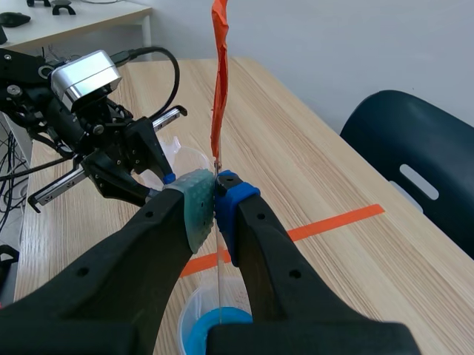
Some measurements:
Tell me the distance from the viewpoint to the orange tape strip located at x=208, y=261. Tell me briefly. 0.391 m.
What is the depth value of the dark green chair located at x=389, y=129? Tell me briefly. Approximately 0.675 m.
